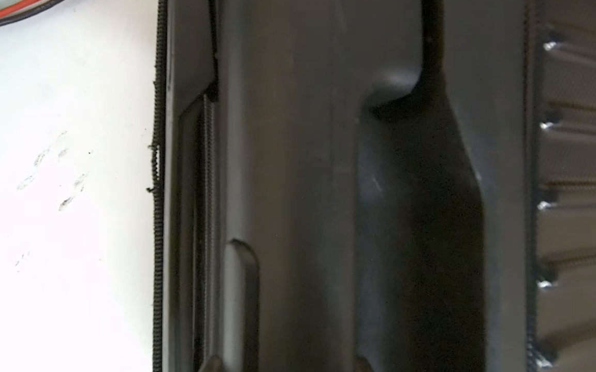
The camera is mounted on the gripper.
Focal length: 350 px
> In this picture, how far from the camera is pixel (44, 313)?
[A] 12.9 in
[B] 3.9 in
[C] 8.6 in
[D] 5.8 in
[C]
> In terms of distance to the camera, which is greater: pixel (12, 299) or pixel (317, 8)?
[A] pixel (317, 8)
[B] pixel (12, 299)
[B]
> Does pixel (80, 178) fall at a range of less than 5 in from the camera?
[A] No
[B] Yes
[A]
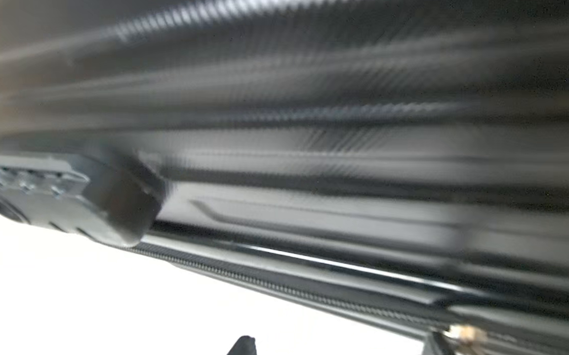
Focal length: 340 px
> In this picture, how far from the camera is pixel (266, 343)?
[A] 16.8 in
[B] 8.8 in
[B]
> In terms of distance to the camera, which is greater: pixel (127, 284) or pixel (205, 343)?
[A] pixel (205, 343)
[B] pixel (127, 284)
[B]
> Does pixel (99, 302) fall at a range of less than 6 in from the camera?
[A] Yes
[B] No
[B]
